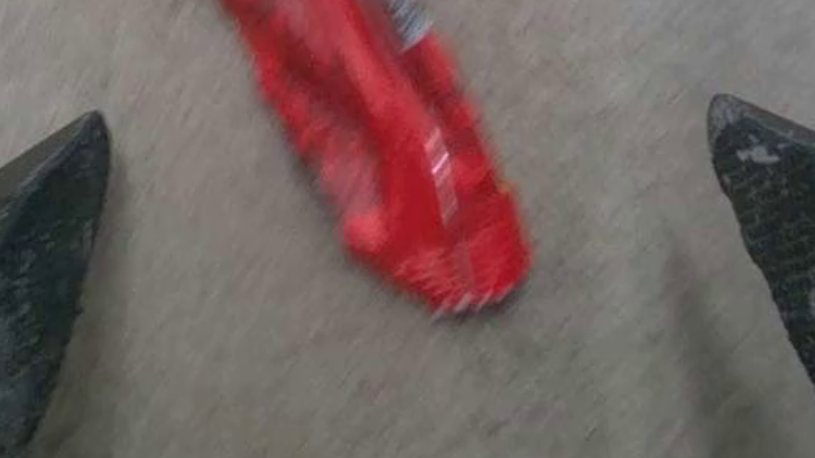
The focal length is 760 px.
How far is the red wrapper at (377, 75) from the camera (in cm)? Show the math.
Physical span ≈ 3.2 cm
Edges: (280, 120), (444, 45)
Span in pixels = √((444 − 280)² + (120 − 45)²) = 180 px
Distance from the camera = focal length × physical span / span in pixels = 760 × 3.2 / 180 = 13.5 cm
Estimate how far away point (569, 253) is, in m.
0.137
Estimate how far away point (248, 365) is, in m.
0.119
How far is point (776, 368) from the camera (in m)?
0.139
